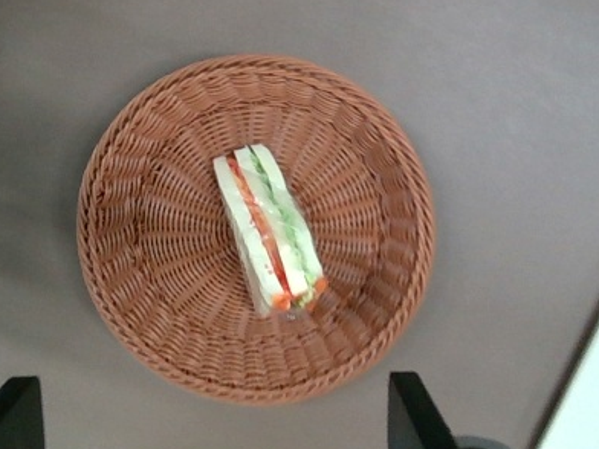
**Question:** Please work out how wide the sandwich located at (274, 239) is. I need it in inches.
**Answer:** 2.1 in, roughly.

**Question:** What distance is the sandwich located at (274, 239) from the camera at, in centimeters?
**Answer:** I'd estimate 43.4 cm.

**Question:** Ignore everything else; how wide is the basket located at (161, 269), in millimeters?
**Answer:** 289 mm

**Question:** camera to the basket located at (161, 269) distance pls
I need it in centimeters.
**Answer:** 53.1 cm or so.

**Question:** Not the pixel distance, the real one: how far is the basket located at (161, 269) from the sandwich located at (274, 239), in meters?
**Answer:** That's roughly 0.147 m.

